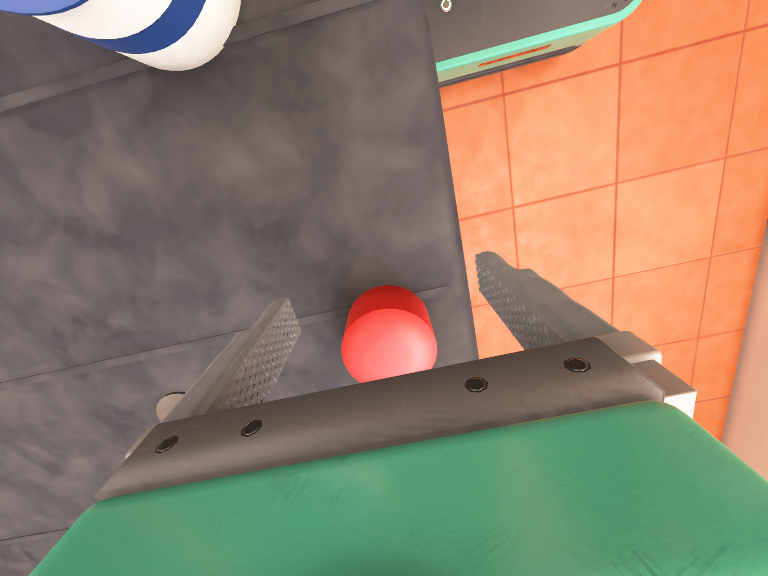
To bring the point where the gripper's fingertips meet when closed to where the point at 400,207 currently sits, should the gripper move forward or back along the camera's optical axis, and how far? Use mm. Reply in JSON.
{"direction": "forward", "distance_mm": 49}

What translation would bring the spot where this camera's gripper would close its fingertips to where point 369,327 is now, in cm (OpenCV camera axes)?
(-1.0, 2.3, 2.8)

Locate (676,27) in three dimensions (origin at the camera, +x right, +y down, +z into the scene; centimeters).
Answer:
(72.7, -64.8, 77.9)

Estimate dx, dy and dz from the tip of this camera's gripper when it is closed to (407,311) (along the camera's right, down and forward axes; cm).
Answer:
(1.6, 1.2, 3.1)

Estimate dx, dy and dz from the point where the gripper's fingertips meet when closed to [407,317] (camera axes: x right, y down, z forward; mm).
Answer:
(16, 16, 30)

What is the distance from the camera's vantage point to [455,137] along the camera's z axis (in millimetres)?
869

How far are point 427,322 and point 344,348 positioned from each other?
6.2 centimetres

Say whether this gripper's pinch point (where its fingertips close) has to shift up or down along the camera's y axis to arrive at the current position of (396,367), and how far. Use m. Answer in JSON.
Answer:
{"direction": "down", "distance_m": 0.053}

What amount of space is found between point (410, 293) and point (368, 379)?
7.5 cm

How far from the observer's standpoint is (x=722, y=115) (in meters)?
0.850

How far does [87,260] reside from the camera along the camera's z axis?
0.819ft

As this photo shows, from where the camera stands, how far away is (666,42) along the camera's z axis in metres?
0.790

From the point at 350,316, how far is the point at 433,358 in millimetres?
70

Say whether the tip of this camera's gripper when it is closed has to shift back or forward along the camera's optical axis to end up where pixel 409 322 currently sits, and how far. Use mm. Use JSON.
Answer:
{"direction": "forward", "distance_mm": 29}

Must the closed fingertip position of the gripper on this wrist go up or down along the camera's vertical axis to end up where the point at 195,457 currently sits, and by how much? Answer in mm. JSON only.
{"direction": "down", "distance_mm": 32}

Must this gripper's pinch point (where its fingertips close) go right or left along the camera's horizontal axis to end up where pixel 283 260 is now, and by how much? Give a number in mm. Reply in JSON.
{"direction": "left", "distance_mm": 80}

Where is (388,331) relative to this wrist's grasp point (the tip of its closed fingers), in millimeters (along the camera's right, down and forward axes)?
(3, 26, 28)

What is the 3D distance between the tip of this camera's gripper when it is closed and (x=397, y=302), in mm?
43

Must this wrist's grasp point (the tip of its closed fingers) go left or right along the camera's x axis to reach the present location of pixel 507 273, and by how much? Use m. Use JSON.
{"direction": "right", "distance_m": 0.055}

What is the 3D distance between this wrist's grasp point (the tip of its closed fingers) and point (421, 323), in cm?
4.6
